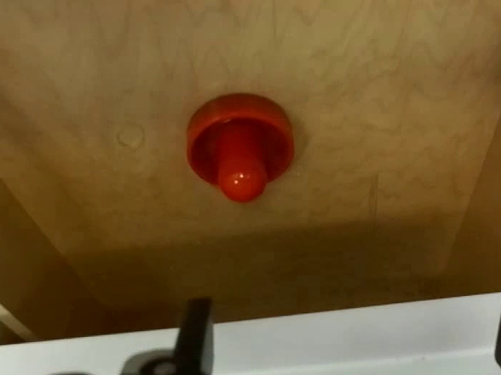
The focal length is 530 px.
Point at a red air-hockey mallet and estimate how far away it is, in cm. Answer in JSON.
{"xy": [241, 147], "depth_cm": 34.9}
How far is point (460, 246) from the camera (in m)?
0.48
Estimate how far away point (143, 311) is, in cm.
58.7
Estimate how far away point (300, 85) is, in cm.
34.6
